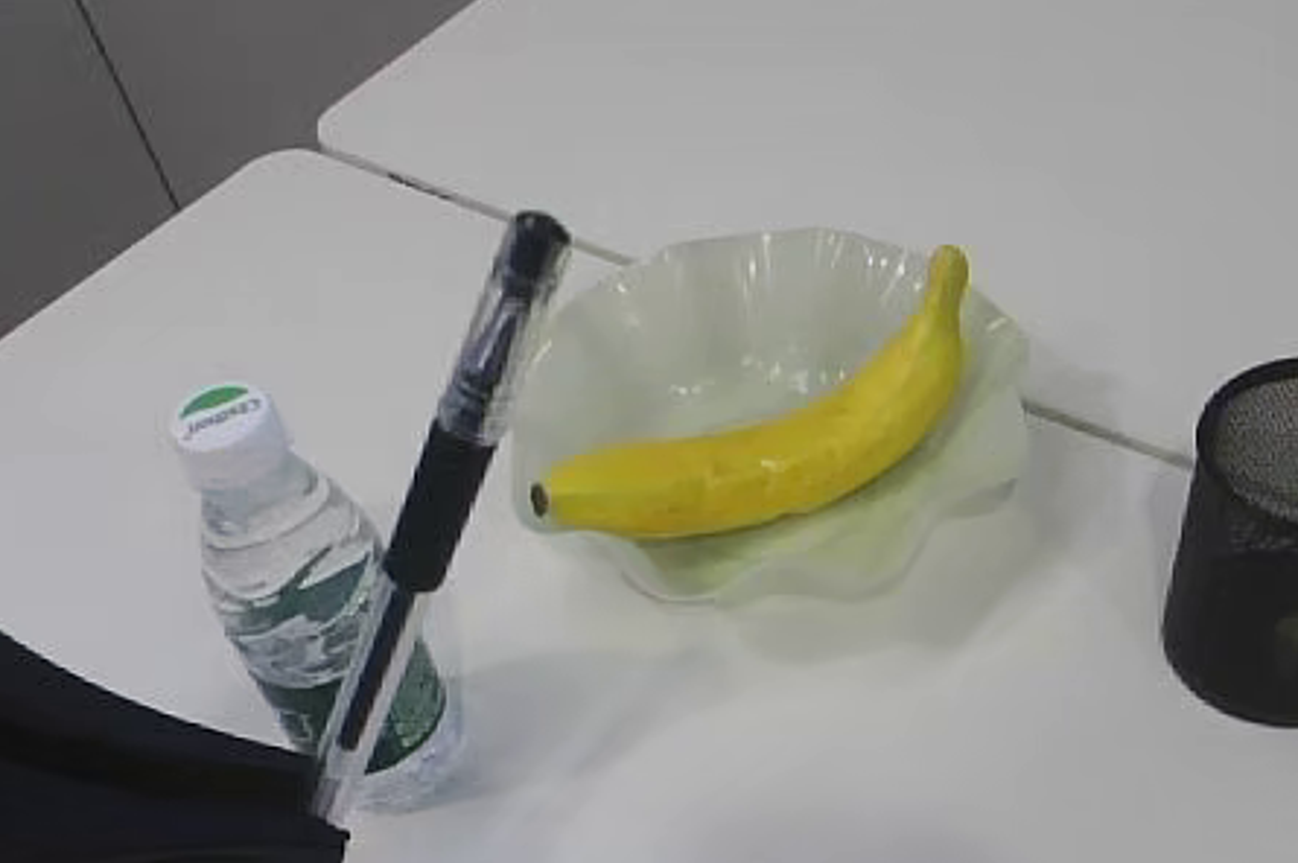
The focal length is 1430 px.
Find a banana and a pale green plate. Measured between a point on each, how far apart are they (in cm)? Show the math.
Banana: pixel (756, 438), depth ≈ 59.9 cm
Pale green plate: pixel (727, 281), depth ≈ 65.9 cm
Gap in the image plane ≈ 8.1 cm
Depth gap = 65.9 - 59.9 = 6.0 cm
Total distance = √(gap in the image plane² + depth gap²) = √(8.1² + 6.0²) = 10.1 cm
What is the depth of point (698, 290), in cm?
65.9
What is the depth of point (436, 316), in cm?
74.8
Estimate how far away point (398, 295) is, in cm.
76.5
